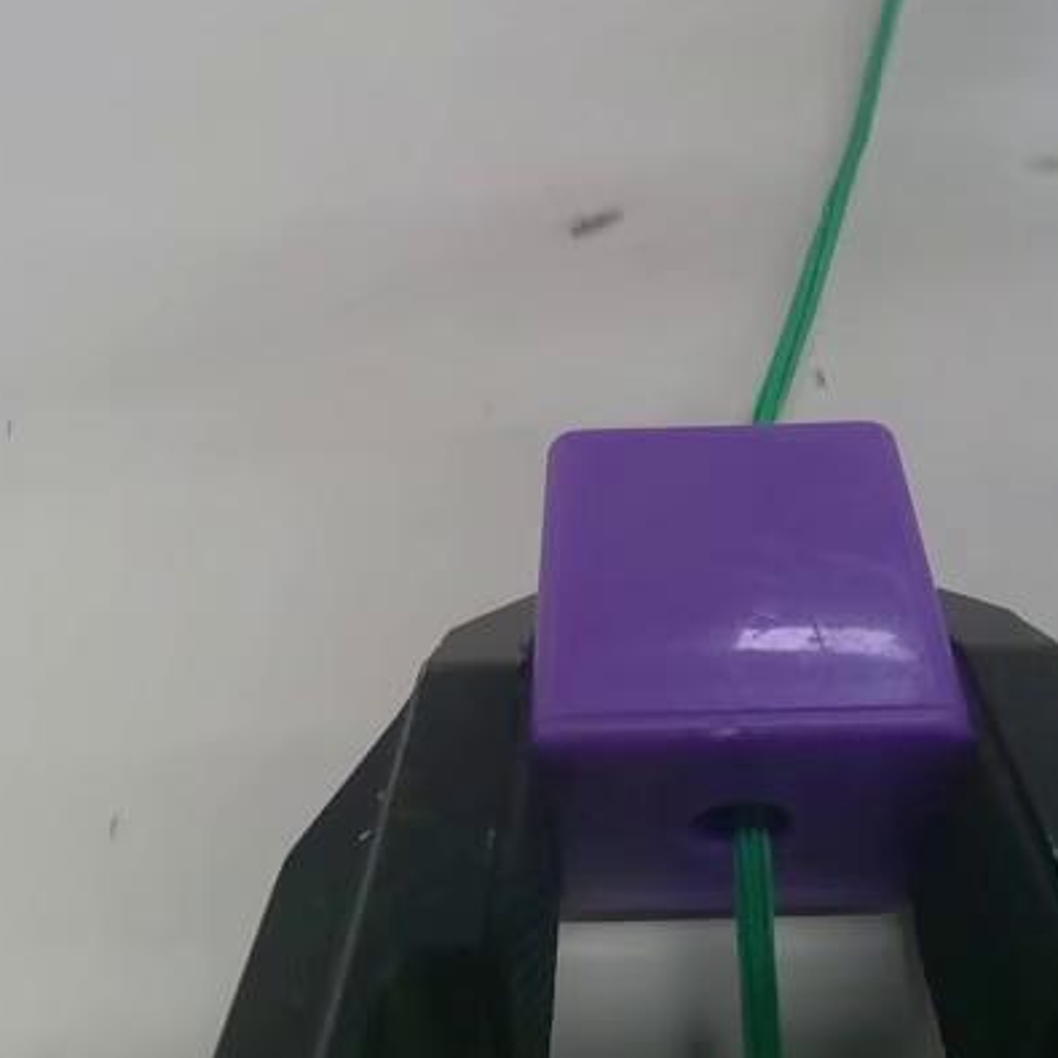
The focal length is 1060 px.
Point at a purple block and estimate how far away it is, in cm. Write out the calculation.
Pixel: (740, 633)
Edge pixels: (533, 673), (953, 664)
Span in pixels = sqrt((953 - 533)^2 + (673 - 664)^2) = 420 px
Physical span ≈ 2.9 cm
Depth = focal length * physical span / span in pixels = 1060 * 2.9 / 420 = 7.3 cm
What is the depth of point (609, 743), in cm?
7.2
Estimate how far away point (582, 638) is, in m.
0.076
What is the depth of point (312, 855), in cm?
6.5
